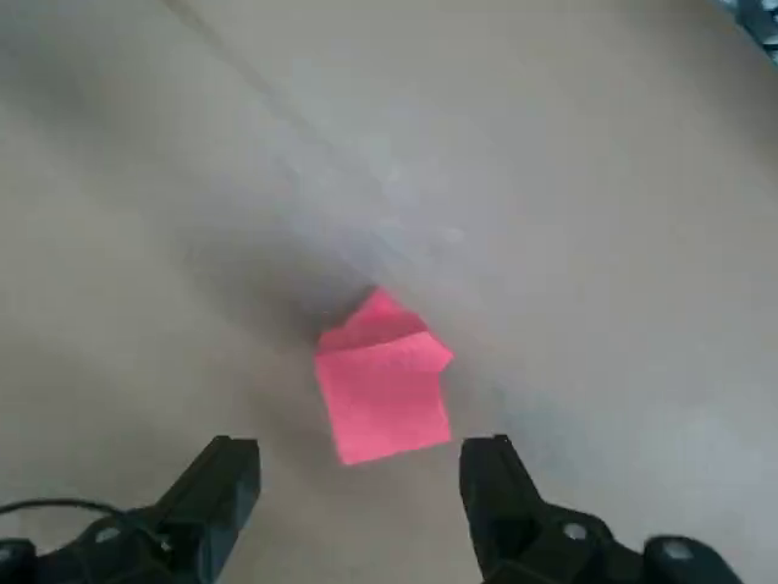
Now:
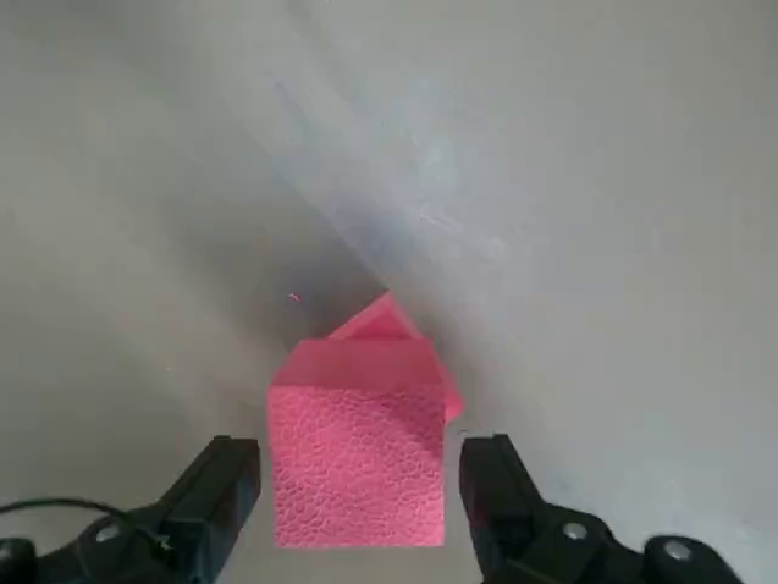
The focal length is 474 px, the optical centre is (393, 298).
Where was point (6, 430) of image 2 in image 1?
[103, 456]
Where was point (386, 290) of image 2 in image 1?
[375, 286]
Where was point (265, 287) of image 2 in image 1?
[285, 303]
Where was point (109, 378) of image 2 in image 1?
[176, 398]
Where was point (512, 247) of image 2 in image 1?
[465, 235]
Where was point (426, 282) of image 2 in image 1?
[407, 275]
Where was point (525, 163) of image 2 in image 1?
[462, 171]
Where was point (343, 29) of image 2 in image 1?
[307, 100]
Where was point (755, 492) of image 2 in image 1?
[690, 386]
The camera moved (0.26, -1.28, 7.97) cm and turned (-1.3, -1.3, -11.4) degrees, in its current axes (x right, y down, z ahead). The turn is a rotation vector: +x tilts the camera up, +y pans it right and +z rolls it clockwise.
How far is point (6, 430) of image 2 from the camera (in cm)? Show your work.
Same point in image 1: (103, 456)
Lens distortion: small
Without the rotation = (103, 456) rotated by (1.3, 1.3, 11.4) degrees = (95, 384)
Disparity in x = 95 - 6 = 89 px
Pixels from centre = 95 - 393 = -298 px
Depth = (focal length · move right - pixels from centre · move ahead) / disparity = (474 · 0.26 - (-298) · 7.97) / 89 = (123.24 - (-2375.06)) / 89 = 2498.3 / 89 = 28.1 cm
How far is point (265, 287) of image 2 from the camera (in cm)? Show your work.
Same point in image 1: (285, 303)
Lens distortion: small
Without the rotation = (285, 303) rotated by (1.3, 1.3, 11.4) degrees = (298, 272)
Disparity in x = 298 - 265 = 33 px
Pixels from centre = 298 - 393 = -95 px
Depth = (focal length · move right - pixels from centre · move ahead) / disparity = (474 · 0.26 - (-95) · 7.97) / 33 = (123.24 - (-757.15)) / 33 = 880.39 / 33 = 26.7 cm
